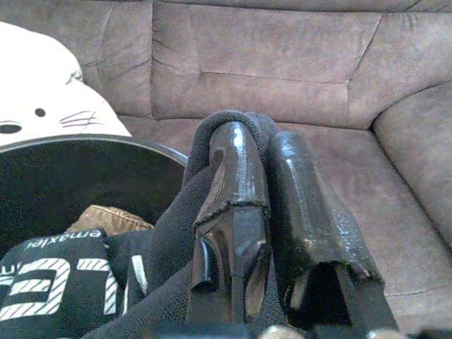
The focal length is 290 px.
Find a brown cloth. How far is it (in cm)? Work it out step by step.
Location: (106, 217)
Opposite edges: (79, 218), (147, 222)
Span in the image = sqrt((147 - 79)^2 + (222 - 218)^2) = 68 px
Actual span ≈ 7.7 cm
Distance = focal length * actual span / span in the image = 290 * 7.7 / 68 = 32.8 cm
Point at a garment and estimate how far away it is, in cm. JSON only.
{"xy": [167, 244], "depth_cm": 12.4}
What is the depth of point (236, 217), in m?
0.06
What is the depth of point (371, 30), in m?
0.75
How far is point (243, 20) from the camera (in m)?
0.76
